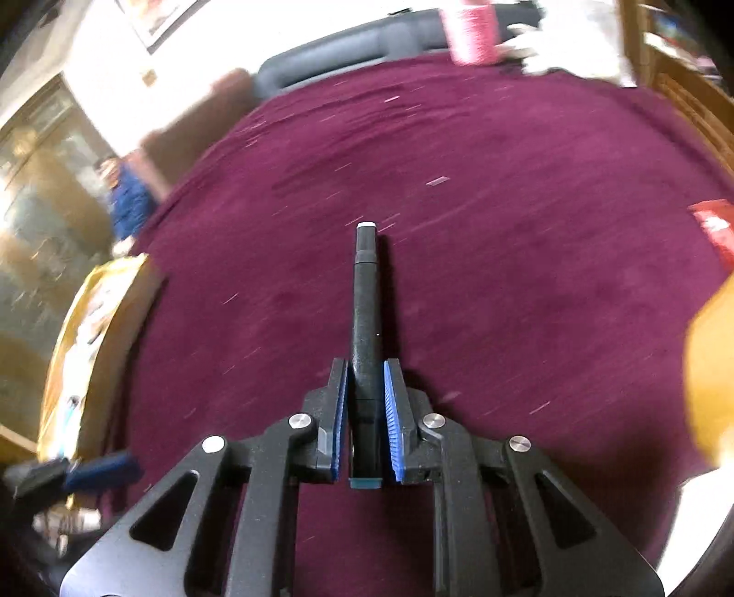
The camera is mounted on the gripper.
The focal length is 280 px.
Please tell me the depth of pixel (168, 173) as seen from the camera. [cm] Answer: 103.4 centimeters.
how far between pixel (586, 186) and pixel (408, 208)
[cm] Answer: 14.0 centimeters.
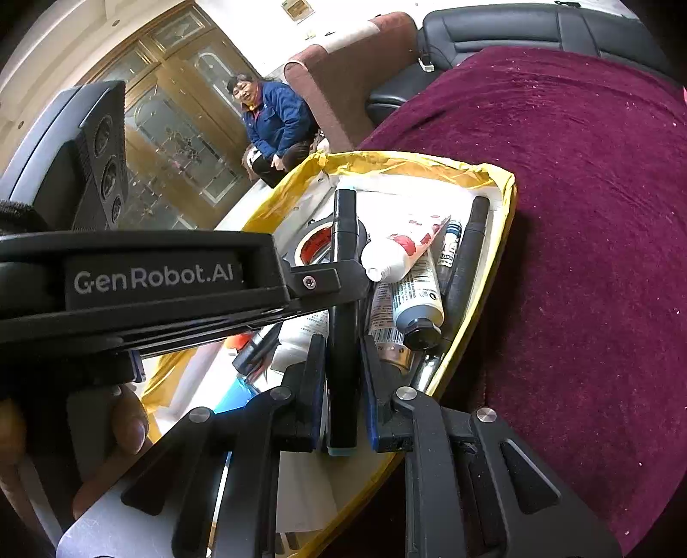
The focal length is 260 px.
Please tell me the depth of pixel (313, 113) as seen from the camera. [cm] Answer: 115.4 centimeters.
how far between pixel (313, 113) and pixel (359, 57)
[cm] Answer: 39.9 centimeters.
